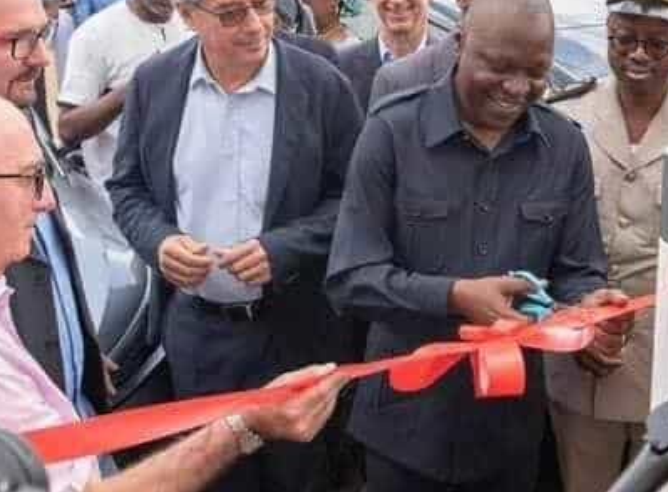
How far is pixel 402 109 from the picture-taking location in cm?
260

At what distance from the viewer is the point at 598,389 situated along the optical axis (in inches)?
116

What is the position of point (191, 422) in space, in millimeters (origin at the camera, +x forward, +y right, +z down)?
(2152, -271, 338)

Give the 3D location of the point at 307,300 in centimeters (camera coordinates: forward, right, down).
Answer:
(321, -8, 16)

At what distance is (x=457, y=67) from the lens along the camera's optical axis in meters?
2.57

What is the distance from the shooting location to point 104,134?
5.02 metres

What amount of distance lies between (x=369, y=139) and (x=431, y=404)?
64 centimetres

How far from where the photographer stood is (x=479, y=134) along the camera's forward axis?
255cm

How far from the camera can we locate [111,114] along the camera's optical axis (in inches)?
187

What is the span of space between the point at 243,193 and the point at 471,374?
0.88 metres

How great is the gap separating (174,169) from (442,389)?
104 cm

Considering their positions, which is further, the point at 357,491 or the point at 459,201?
the point at 357,491

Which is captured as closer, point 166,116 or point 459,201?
point 459,201

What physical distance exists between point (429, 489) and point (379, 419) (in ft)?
0.71

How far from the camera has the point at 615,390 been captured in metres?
2.93

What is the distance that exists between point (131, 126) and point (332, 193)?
61 cm

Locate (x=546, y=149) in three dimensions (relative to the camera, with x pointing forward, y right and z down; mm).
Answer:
(2571, 500, -227)

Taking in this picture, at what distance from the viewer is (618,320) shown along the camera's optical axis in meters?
2.52

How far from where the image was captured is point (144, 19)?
5167 millimetres

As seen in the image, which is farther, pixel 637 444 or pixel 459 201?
pixel 637 444

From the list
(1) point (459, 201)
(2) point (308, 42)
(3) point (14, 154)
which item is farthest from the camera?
(2) point (308, 42)

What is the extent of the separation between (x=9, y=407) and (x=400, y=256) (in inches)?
41.0

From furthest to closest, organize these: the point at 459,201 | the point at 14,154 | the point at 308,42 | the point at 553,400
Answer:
the point at 308,42
the point at 553,400
the point at 459,201
the point at 14,154
